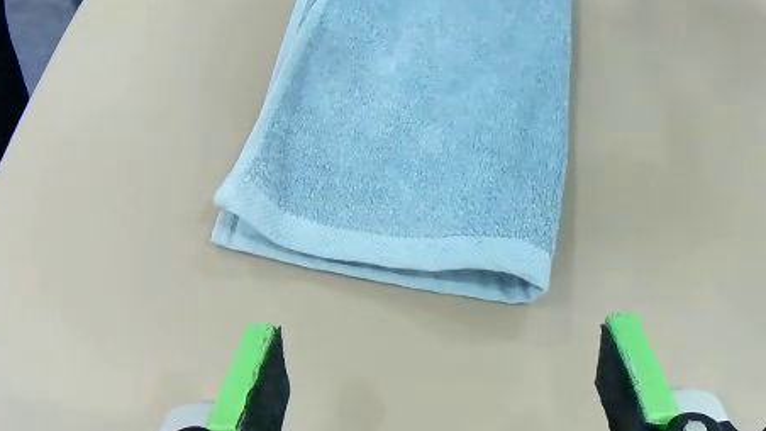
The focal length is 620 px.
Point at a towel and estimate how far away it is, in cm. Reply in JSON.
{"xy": [410, 75], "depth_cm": 35.5}
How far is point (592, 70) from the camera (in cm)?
37.4
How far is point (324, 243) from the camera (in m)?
0.295
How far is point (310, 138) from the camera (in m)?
0.326
